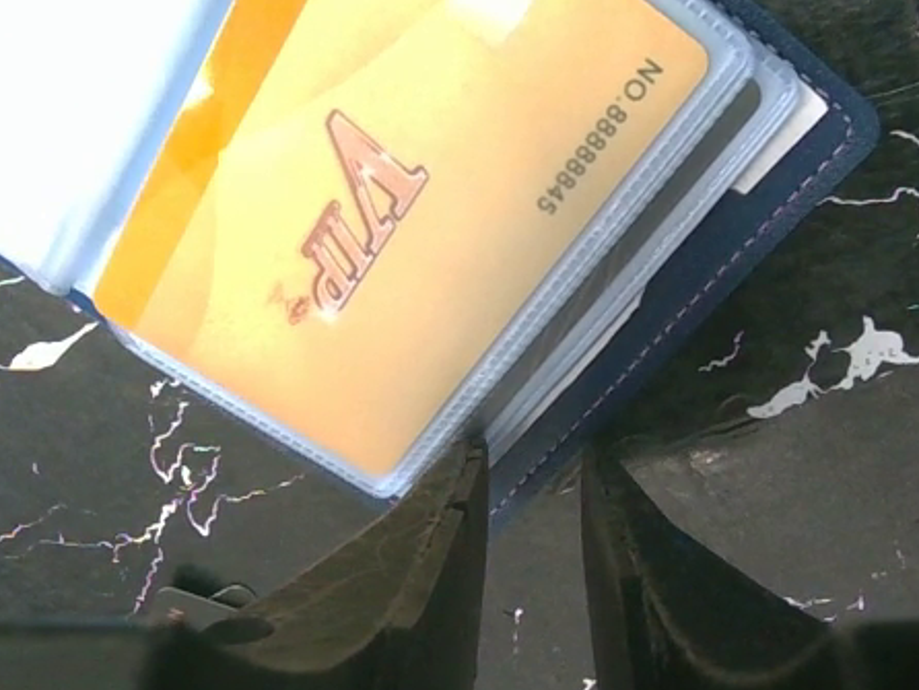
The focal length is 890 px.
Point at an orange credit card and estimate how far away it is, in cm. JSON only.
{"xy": [448, 81], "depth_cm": 11.6}
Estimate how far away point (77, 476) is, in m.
0.170
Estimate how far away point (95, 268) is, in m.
0.134
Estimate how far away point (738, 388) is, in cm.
14.5
